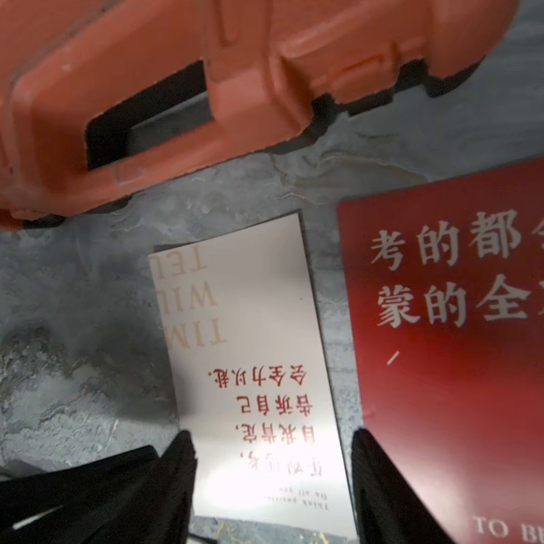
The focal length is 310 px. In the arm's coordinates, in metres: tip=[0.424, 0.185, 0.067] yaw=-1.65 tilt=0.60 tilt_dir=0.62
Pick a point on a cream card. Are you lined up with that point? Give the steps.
Cream card: pixel (234, 288)
Where the gripper would land if lowered straight down: (324, 386)
Gap right in the picture: about -0.049 m
Gap up in the picture: about 0.041 m
Picture right, in the arm's axes = (cos(yaw), sin(yaw)) = (cos(-1.65), sin(-1.65)) = (-0.079, -0.997)
Picture up, in the arm's axes = (-sin(yaw), cos(yaw)) = (0.997, -0.079)
Move = gap right * picture right + gap up * picture up = -0.049 * (-0.079, -0.997) + 0.041 * (0.997, -0.079) = (0.045, 0.046) m
New position = tip + move = (0.424, 0.185) + (0.045, 0.046) = (0.469, 0.231) m
Distance to move = sqrt(0.045^2 + 0.046^2) = 0.064 m
Lined up (within 0.02 m)? 0.064 >= 0.02, so no
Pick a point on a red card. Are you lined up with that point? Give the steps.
Red card: pixel (497, 275)
Where the gripper would land if lowered straight down: (324, 386)
Gap right in the picture: about 0.065 m
Gap up in the picture: about 0.050 m
Picture right, in the arm's axes = (cos(yaw), sin(yaw)) = (cos(-1.65), sin(-1.65)) = (-0.079, -0.997)
Picture up, in the arm's axes = (-sin(yaw), cos(yaw)) = (0.997, -0.079)
Move = gap right * picture right + gap up * picture up = 0.065 * (-0.079, -0.997) + 0.050 * (0.997, -0.079) = (0.045, -0.069) m
New position = tip + move = (0.424, 0.185) + (0.045, -0.069) = (0.469, 0.116) m
Distance to move = sqrt(0.045^2 + (-0.069)^2) = 0.082 m
Lined up (within 0.02 m)? 0.082 >= 0.02, so no
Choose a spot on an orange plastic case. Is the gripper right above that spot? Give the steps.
Orange plastic case: pixel (35, 66)
Where the gripper would land if lowered straight down: (324, 386)
Gap right in the picture: about -0.107 m
Gap up in the picture: about 0.129 m
Picture right, in the arm's axes = (cos(yaw), sin(yaw)) = (cos(-1.65), sin(-1.65)) = (-0.079, -0.997)
Picture up, in the arm's axes = (-sin(yaw), cos(yaw)) = (0.997, -0.079)
Move = gap right * picture right + gap up * picture up = -0.107 * (-0.079, -0.997) + 0.129 * (0.997, -0.079) = (0.137, 0.096) m
New position = tip + move = (0.424, 0.185) + (0.137, 0.096) = (0.561, 0.281) m
Distance to move = sqrt(0.137^2 + 0.096^2) = 0.167 m
Lined up (within 0.02 m)? 0.167 >= 0.02, so no
